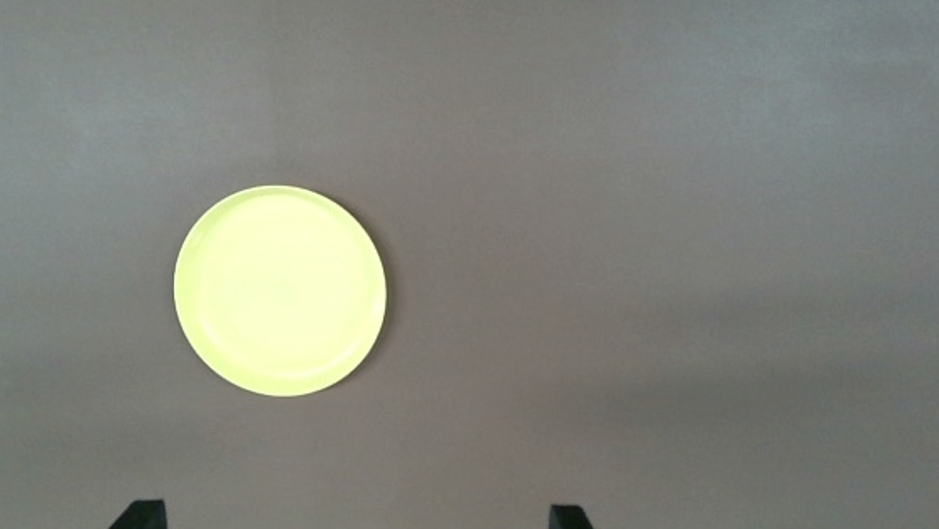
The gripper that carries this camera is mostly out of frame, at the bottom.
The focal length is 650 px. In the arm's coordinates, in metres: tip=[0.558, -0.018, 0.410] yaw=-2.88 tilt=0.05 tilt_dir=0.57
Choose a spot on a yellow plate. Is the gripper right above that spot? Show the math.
Yellow plate: at (278, 282)
Spot straight below the gripper: (414, 292)
Gap right in the image ~ -0.118 m
Gap up in the image ~ 0.010 m
Image right, in the arm's axes = (cos(yaw), sin(yaw)) = (cos(-2.88), sin(-2.88)) = (-0.966, -0.259)
Image up, in the arm's axes = (-sin(yaw), cos(yaw)) = (0.259, -0.966)
Move = gap right * image right + gap up * image up = -0.118 * (-0.966, -0.259) + 0.010 * (0.259, -0.966) = (0.117, 0.021) m
New position = tip + move = (0.558, -0.018) + (0.117, 0.021) = (0.675, 0.003) m
Length of the move = sqrt(0.117**2 + 0.021**2) = 0.119 m
Lined up (within 0.02 m)? 0.119 >= 0.02, so no
